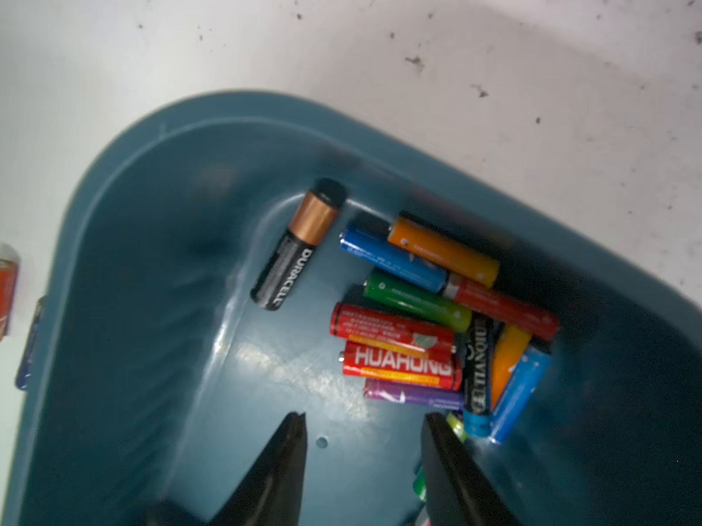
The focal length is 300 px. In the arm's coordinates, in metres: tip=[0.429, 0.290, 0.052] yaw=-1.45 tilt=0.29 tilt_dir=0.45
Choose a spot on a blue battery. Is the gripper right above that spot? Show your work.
Blue battery: at (398, 261)
Going straight down, the gripper lands at: (363, 383)
Offset right in the picture ≈ 0.013 m
Offset up in the picture ≈ 0.047 m
Picture right, in the arm's axes = (cos(yaw), sin(yaw)) = (cos(-1.45), sin(-1.45)) = (0.121, -0.993)
Picture up, in the arm's axes = (-sin(yaw), cos(yaw)) = (0.993, 0.121)
Move = offset right × picture right + offset up × picture up = 0.013 × (0.121, -0.993) + 0.047 × (0.993, 0.121) = (0.048, -0.007) m
Target = tip + move = (0.429, 0.290) + (0.048, -0.007) = (0.477, 0.283) m
Distance to move = √(0.048² + (-0.007)²) = 0.049 m
Lined up (within 0.02 m)? 0.049 ≥ 0.02, so no
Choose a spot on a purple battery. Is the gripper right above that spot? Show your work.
Purple battery: at (381, 389)
Going straight down, the gripper lands at: (363, 383)
Offset right in the picture ≈ 0.007 m
Offset up in the picture ≈ -0.005 m
Picture right, in the arm's axes = (cos(yaw), sin(yaw)) = (cos(-1.45), sin(-1.45)) = (0.121, -0.993)
Picture up, in the arm's axes = (-sin(yaw), cos(yaw)) = (0.993, 0.121)
Move = offset right × picture right + offset up × picture up = 0.007 × (0.121, -0.993) + (-0.005) × (0.993, 0.121) = (-0.004, -0.008) m
Target = tip + move = (0.429, 0.290) + (-0.004, -0.008) = (0.425, 0.282) m
Distance to move = √((-0.004)² + (-0.008)²) = 0.009 m
Lined up (within 0.02 m)? 0.009 < 0.02, so yes
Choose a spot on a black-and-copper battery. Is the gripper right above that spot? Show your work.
Black-and-copper battery: at (316, 212)
Going straight down, the gripper lands at: (363, 383)
Offset right in the picture ≈ -0.018 m
Offset up in the picture ≈ 0.064 m
Picture right, in the arm's axes = (cos(yaw), sin(yaw)) = (cos(-1.45), sin(-1.45)) = (0.121, -0.993)
Picture up, in the arm's axes = (-sin(yaw), cos(yaw)) = (0.993, 0.121)
Move = offset right × picture right + offset up × picture up = -0.018 × (0.121, -0.993) + 0.064 × (0.993, 0.121) = (0.061, 0.026) m
Target = tip + move = (0.429, 0.290) + (0.061, 0.026) = (0.490, 0.316) m
Distance to move = √(0.061² + 0.026²) = 0.066 m
Lined up (within 0.02 m)? 0.066 ≥ 0.02, so no
